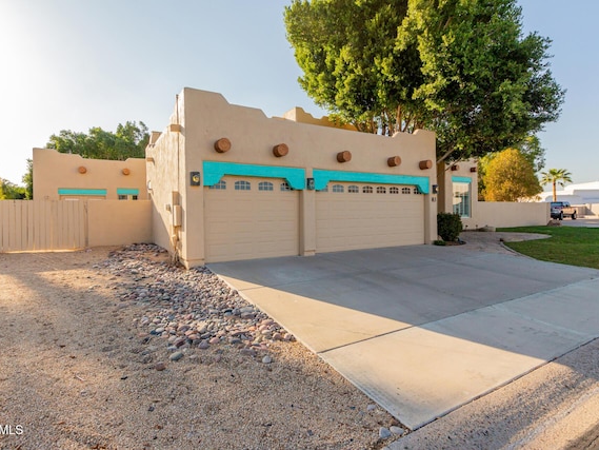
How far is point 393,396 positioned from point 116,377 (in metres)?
2.60

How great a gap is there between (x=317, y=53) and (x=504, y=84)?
735 cm

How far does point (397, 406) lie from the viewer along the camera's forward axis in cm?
279

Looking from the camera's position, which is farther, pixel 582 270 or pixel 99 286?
pixel 582 270

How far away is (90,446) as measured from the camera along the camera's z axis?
7.10 feet

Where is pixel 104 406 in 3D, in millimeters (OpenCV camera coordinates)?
(-1604, 1488, 2600)

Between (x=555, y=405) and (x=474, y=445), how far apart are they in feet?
3.57

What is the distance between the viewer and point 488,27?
34.4 feet

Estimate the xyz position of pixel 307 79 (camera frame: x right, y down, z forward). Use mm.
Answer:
(356, -6613, 14821)

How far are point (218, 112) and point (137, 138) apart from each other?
3054cm

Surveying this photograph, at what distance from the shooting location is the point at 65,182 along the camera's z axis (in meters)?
18.4

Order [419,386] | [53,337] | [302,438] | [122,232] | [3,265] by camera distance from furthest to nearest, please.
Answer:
[122,232], [3,265], [53,337], [419,386], [302,438]

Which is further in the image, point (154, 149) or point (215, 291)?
point (154, 149)

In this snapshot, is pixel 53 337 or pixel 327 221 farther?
pixel 327 221

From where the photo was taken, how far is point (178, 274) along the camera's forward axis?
24.5 ft

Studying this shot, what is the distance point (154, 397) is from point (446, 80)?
11869 mm

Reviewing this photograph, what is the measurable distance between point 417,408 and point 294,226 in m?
7.39

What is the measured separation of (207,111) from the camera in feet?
26.9

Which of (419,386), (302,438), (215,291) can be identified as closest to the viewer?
(302,438)

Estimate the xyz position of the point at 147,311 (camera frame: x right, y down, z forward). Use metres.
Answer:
(-2.38, 1.35, 4.98)

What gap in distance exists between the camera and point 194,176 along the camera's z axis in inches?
312

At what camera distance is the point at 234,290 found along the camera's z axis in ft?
20.4

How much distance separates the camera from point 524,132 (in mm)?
12253
